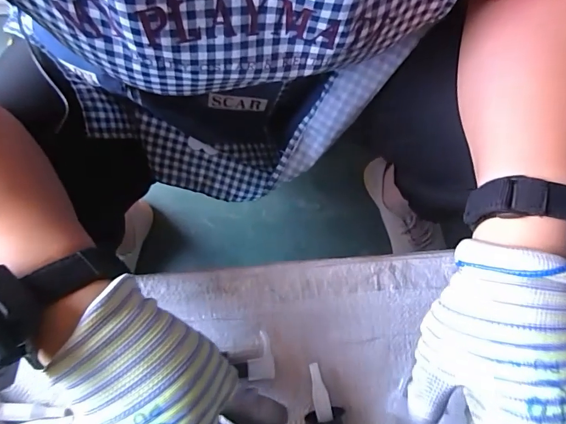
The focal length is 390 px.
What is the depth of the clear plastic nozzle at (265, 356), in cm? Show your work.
Edges: (261, 330), (264, 380)
Actual span ≈ 4.0 cm
Span in pixels = sqrt((264 - 261)^2 + (380 - 330)^2) = 50 px
Distance from the camera = focal length * actual span / span in pixels = 390 * 4.0 / 50 = 31.2 cm
